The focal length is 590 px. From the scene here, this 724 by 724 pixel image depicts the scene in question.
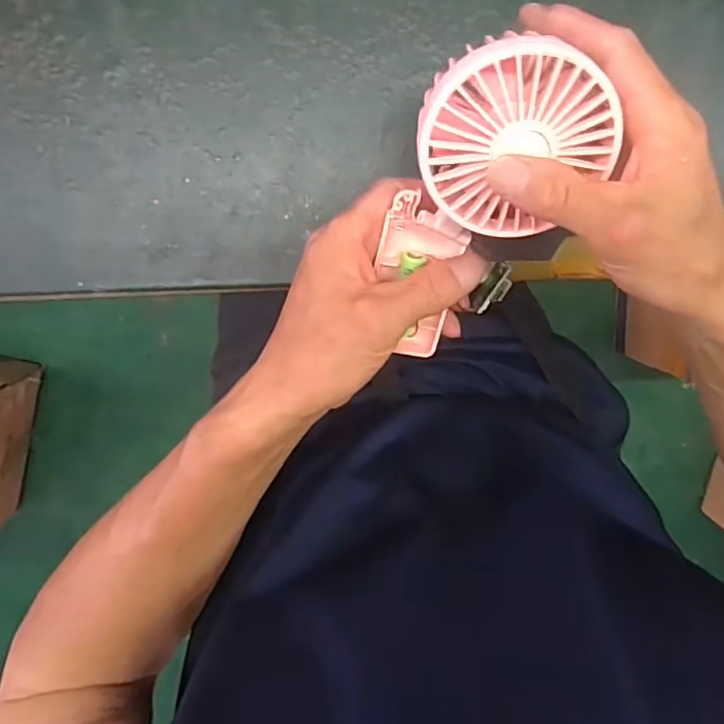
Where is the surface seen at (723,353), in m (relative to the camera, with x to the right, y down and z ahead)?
(0.180, -0.005, 0.276)

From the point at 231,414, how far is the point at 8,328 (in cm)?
93.7

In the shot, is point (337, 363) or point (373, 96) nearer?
point (337, 363)

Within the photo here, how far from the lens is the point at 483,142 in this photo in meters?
0.24

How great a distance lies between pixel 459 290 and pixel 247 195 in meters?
0.14

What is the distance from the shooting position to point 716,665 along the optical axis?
24.6 centimetres

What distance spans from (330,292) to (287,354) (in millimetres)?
36

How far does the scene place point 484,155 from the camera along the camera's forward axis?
23.8cm

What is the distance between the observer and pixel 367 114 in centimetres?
33.7

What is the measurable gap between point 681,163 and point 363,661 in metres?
0.25

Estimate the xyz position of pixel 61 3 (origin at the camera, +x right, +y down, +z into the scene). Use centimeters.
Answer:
(-16.3, -19.9, 31.8)

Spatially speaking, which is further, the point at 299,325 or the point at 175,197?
the point at 175,197

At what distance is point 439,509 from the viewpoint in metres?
0.34

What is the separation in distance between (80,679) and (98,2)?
14.28 inches

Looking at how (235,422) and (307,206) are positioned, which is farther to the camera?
(307,206)

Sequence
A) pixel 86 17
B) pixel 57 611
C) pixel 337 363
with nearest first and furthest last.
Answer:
1. pixel 337 363
2. pixel 86 17
3. pixel 57 611

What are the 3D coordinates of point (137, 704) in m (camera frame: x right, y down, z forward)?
(-0.125, 0.191, 0.385)

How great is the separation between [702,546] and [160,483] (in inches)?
44.28

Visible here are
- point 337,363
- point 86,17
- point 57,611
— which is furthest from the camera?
point 57,611

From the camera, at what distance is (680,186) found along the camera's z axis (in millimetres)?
223

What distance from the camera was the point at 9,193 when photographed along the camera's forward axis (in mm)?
340

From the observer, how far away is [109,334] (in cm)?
109.5

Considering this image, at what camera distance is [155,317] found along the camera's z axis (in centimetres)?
108.9
